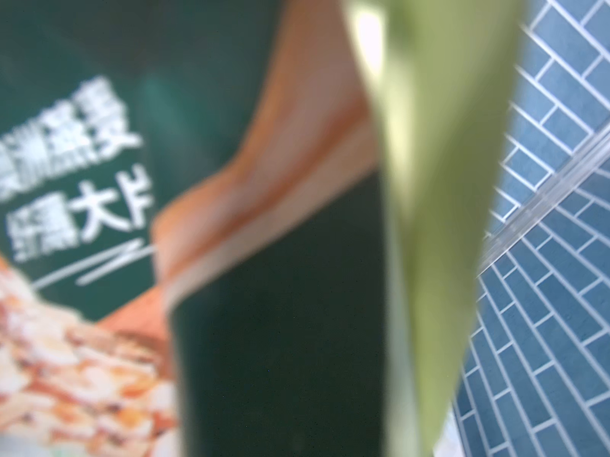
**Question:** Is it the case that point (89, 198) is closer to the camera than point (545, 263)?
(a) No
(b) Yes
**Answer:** b

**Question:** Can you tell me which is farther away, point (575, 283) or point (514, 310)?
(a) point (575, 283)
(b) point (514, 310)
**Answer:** b

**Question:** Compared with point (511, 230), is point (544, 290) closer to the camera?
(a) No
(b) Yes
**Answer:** b

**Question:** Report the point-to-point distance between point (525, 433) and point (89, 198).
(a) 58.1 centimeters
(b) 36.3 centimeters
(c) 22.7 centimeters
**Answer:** a

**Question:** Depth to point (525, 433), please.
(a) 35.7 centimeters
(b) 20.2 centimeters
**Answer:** a

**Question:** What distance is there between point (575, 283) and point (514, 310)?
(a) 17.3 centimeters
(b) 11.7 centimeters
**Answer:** b

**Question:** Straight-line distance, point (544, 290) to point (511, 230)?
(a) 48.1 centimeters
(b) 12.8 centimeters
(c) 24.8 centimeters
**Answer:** b

